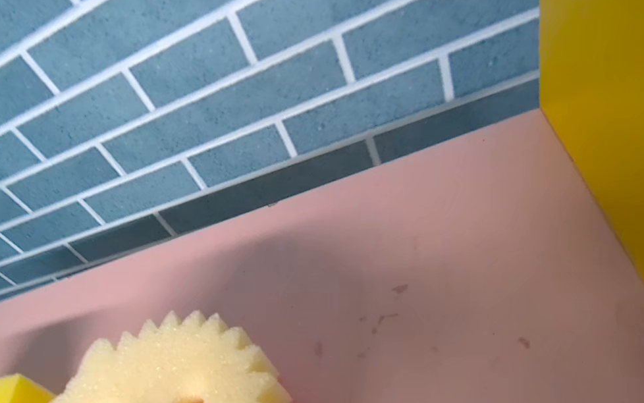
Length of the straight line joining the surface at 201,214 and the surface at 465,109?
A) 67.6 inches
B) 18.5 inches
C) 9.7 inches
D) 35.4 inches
C
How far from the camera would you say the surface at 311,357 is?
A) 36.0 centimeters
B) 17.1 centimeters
B
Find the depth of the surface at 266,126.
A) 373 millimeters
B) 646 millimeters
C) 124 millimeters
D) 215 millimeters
A
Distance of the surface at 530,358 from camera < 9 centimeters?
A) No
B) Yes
A
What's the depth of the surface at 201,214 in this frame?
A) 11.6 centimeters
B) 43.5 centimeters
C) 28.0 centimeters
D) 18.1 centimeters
B
